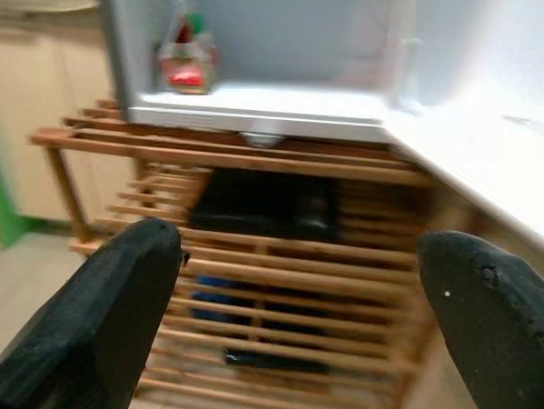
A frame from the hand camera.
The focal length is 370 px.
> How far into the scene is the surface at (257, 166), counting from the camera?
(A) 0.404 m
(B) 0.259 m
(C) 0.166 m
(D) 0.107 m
A
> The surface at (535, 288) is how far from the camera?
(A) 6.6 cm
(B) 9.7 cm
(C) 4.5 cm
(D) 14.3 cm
A
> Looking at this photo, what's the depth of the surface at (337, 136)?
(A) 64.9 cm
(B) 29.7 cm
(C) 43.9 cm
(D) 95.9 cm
C
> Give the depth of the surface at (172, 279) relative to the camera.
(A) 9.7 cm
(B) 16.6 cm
A
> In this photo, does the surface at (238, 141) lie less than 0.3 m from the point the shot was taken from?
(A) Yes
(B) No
B
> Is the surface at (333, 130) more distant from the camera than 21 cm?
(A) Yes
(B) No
A
